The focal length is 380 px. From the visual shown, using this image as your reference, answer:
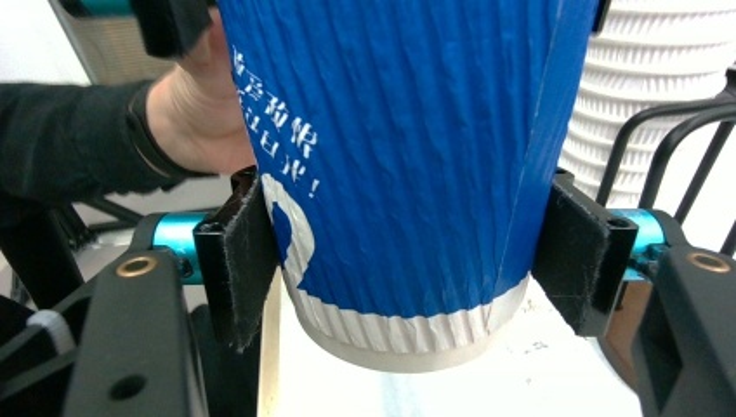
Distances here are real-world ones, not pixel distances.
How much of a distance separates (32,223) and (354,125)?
20.13 inches

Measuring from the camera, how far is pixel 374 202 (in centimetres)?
6.9

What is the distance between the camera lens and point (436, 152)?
2.46 inches

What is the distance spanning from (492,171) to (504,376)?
7.67 inches

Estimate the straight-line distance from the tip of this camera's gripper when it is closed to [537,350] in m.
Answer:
0.172

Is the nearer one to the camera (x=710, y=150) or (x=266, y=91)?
(x=266, y=91)

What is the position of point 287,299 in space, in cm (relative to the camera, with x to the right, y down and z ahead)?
(-6.1, 6.9, 28.5)

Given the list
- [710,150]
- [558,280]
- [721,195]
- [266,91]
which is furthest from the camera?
[721,195]

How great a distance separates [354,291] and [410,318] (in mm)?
13

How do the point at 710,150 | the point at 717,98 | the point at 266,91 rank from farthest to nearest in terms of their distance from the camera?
the point at 710,150 > the point at 717,98 > the point at 266,91

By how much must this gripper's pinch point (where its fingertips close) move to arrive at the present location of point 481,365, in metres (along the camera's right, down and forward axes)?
(0.060, 0.089, 0.114)

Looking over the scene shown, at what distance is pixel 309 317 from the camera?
8.8cm

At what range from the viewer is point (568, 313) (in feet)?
0.269

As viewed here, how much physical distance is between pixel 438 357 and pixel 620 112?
8.07 inches

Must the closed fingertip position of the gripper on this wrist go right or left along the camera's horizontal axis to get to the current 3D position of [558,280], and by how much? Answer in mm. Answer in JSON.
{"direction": "right", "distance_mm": 34}

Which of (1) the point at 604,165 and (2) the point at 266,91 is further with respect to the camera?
(1) the point at 604,165

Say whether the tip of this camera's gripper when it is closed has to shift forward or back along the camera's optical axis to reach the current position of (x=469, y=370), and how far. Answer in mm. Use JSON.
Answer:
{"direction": "forward", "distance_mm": 112}

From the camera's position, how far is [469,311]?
0.079 meters

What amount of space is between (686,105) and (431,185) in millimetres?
212

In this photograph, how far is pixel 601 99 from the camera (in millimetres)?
221

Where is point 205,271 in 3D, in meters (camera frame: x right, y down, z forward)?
(-0.031, 0.012, 0.072)

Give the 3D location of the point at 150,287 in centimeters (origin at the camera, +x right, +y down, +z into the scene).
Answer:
(-3.6, 1.3, 6.2)

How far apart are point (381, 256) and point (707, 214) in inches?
14.79

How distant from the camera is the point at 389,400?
214mm

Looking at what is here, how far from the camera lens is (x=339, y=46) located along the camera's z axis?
56mm

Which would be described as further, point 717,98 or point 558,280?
point 717,98

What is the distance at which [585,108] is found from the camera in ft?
0.761
